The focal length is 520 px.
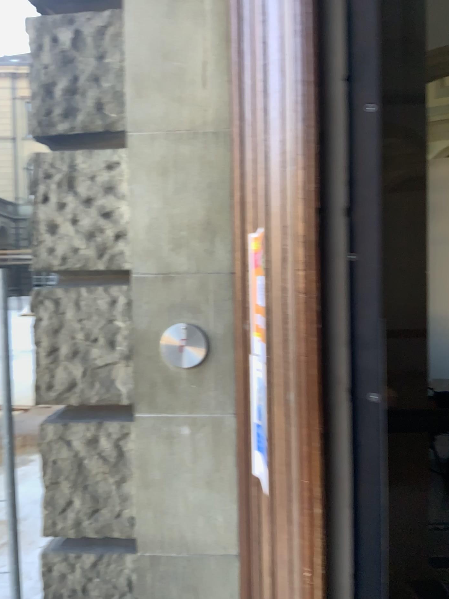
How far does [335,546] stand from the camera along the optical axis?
0.56m

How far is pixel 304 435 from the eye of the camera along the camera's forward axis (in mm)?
573

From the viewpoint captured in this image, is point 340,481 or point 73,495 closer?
point 340,481

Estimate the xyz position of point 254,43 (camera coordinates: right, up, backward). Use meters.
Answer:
(0.06, 0.56, -1.11)

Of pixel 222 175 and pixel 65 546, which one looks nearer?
pixel 222 175

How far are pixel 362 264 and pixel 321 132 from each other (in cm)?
14

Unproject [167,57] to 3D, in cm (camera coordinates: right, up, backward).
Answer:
(-20, 86, -182)

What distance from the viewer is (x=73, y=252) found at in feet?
6.38

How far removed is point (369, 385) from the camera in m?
0.53

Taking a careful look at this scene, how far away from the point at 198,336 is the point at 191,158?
0.64 meters

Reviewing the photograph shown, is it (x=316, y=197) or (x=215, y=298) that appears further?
(x=215, y=298)

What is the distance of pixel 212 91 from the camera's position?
1817mm

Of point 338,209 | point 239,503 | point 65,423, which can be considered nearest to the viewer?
point 338,209

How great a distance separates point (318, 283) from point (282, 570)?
467 millimetres

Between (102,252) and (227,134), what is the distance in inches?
25.1

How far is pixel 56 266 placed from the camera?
6.44 ft

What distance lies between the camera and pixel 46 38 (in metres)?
1.94

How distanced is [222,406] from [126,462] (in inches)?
17.2

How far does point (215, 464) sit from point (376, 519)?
4.54 feet

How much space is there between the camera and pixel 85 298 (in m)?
1.94

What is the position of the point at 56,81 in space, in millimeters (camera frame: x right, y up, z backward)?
(-635, 823, -1932)

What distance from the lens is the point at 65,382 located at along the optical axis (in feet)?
6.43

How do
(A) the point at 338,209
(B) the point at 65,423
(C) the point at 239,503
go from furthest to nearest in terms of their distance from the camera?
(B) the point at 65,423 → (C) the point at 239,503 → (A) the point at 338,209
